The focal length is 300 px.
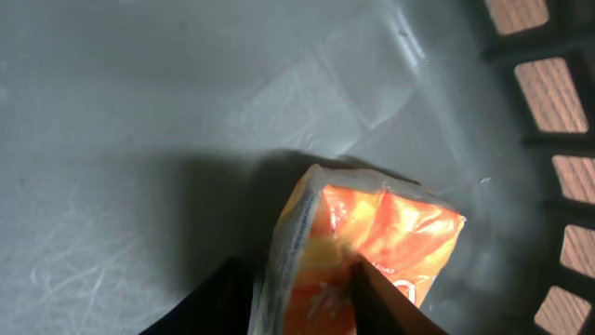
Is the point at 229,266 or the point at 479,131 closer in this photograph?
the point at 229,266

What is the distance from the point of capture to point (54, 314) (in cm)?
8.8

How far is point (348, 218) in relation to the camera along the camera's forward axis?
0.079 m

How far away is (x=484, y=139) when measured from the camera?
112 millimetres

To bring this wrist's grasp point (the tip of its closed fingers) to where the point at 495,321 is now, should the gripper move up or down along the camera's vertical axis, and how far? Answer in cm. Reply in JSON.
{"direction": "down", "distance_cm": 2.8}

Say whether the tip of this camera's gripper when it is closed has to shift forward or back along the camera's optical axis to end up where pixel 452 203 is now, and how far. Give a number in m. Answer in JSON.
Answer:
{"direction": "forward", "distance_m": 0.023}

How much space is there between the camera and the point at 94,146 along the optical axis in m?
0.082

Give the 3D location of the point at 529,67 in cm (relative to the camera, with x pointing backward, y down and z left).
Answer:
(-8.7, -2.9, -6.7)

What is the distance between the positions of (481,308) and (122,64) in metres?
0.158

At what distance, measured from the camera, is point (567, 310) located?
0.349ft

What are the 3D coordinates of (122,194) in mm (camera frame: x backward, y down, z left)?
(-87, 8, 51)

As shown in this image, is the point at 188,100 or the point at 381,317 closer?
the point at 381,317

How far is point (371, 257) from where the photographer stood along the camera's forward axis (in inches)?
3.41

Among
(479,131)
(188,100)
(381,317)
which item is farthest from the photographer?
(479,131)

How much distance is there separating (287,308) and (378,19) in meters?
0.091

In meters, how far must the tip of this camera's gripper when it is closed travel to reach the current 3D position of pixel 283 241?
0.018

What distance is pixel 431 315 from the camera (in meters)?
0.124

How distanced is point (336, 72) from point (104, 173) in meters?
0.075

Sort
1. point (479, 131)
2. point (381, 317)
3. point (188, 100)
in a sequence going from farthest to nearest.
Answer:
1. point (479, 131)
2. point (188, 100)
3. point (381, 317)

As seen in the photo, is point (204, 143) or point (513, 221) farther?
point (513, 221)

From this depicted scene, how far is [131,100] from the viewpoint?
8.3cm

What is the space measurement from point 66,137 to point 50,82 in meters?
0.014

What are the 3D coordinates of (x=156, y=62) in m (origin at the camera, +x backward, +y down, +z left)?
(-0.083, -0.029, 0.039)

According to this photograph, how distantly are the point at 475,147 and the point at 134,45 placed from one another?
0.391 feet

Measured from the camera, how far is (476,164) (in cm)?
11.7

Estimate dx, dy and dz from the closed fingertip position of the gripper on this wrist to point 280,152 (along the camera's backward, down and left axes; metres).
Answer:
(-0.002, -0.039, 0.005)
